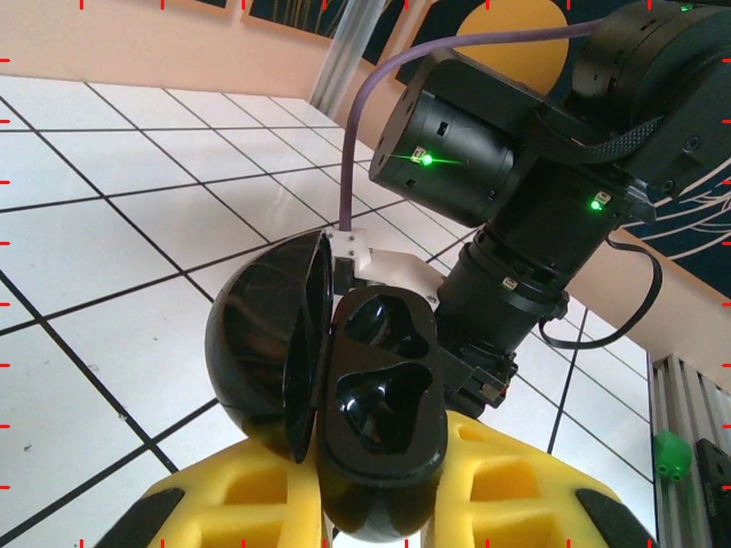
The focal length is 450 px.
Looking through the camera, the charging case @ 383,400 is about 7.6 cm away.
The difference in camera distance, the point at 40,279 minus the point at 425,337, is 19.4 cm.
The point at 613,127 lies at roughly 20.2 cm from the camera.
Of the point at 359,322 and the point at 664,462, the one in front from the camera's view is the point at 359,322.
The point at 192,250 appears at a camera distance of 36.3 cm.
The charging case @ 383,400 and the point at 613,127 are 18.8 cm apart.
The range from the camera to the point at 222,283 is 35.0 cm.
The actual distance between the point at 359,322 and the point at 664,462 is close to 49.5 cm.
